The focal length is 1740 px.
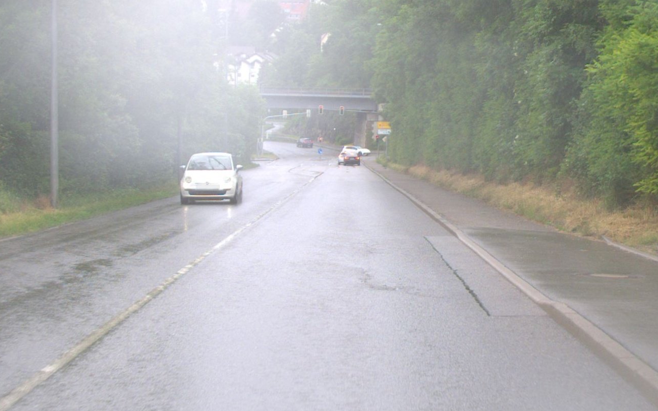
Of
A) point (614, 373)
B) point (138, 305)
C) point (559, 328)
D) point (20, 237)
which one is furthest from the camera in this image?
point (20, 237)

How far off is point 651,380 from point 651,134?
18.6 meters

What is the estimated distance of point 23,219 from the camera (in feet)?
107

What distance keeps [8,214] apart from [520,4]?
66.8 feet

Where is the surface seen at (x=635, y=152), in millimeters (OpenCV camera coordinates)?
(5730, -981, 32529)

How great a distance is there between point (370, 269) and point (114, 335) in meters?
7.68

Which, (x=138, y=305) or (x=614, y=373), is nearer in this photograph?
(x=614, y=373)

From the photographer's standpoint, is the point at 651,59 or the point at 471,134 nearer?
the point at 651,59

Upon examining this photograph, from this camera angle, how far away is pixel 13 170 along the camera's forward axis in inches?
1643

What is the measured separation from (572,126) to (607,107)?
7.51 meters

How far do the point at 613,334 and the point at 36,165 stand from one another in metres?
30.6

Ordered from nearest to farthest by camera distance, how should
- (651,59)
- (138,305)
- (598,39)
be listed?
(138,305) < (651,59) < (598,39)

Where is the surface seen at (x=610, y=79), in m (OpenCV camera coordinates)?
(5.51, -2.46, 33.98)

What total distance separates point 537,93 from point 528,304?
30.1m

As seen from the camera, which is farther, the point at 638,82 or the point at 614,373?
the point at 638,82

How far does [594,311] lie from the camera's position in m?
15.0

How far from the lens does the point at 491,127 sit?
65056 millimetres

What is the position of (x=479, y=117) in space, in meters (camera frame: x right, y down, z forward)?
(5.97, -3.48, 69.16)

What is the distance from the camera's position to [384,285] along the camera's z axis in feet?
62.1

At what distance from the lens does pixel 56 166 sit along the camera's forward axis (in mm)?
45061

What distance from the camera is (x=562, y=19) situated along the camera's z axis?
40.2 m

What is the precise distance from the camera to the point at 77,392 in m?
10.7

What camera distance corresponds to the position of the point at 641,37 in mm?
31029
